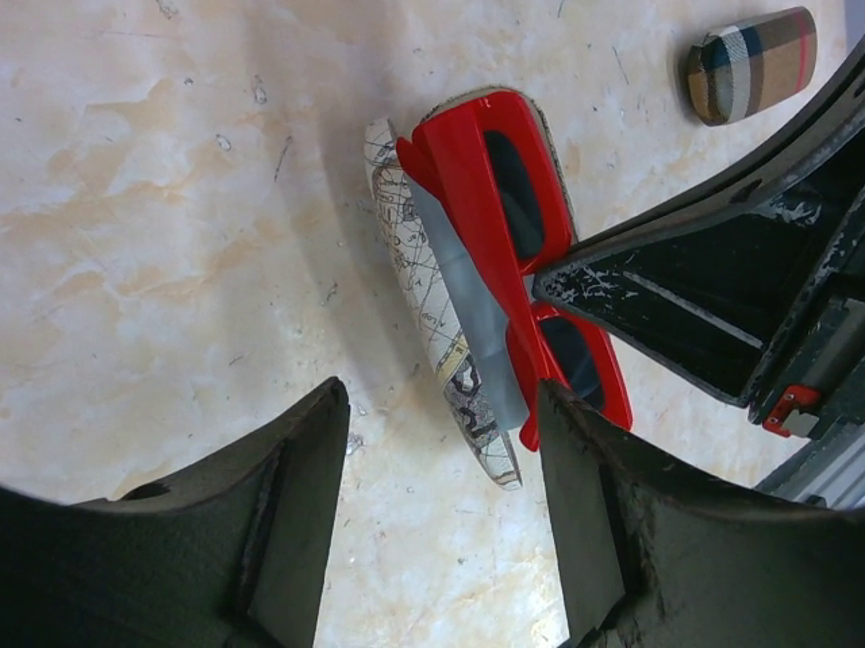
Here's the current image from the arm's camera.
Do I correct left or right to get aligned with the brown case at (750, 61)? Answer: Right.
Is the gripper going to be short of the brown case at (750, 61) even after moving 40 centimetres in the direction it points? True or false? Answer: False.
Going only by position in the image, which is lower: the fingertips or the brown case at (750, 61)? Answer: The fingertips.
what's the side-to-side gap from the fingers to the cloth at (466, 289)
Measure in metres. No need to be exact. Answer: 0.01 metres to the right.
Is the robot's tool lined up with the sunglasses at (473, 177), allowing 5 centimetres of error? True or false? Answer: True.
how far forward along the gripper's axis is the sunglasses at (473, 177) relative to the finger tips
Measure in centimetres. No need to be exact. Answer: 6 centimetres.
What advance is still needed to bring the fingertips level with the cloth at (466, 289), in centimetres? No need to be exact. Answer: 9 centimetres.
